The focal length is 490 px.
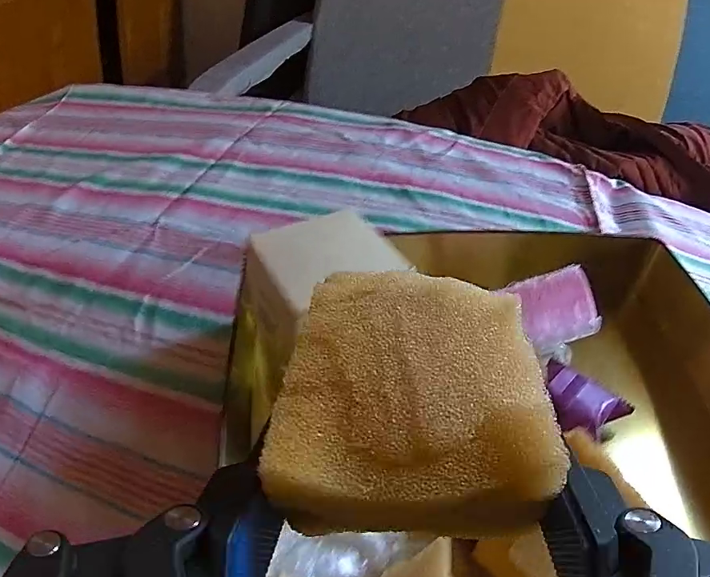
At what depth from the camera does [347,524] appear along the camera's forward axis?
8.4cm

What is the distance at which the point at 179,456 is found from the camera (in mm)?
229

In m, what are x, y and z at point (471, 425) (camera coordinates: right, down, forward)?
(0.021, 0.026, 0.087)

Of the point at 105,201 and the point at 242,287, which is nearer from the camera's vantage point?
the point at 242,287

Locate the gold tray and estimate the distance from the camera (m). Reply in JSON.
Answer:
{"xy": [693, 310], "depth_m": 0.261}

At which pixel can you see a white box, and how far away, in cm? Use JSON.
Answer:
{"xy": [317, 262], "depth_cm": 19.1}

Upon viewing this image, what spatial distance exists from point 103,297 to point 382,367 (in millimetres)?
278

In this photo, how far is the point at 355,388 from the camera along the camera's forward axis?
95mm

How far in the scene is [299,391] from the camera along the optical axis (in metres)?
0.10

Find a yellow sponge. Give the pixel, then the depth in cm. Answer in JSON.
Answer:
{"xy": [413, 406], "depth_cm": 9.1}

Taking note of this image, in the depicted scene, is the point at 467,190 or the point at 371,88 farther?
the point at 371,88

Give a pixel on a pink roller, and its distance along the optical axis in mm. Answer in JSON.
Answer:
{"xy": [553, 306], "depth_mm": 236}

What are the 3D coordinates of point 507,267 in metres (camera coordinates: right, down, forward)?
(0.098, -0.013, 0.305)

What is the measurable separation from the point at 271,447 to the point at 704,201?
0.64 m

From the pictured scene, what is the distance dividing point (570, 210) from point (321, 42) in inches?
29.46

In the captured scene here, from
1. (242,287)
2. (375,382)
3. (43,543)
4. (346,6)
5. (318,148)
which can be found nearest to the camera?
(43,543)

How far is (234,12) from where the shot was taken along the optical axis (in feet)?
3.96

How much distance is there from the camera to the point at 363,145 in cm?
47.4

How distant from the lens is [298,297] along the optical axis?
17.6 cm

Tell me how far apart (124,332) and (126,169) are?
0.715 ft

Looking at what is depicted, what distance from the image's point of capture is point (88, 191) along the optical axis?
407 millimetres
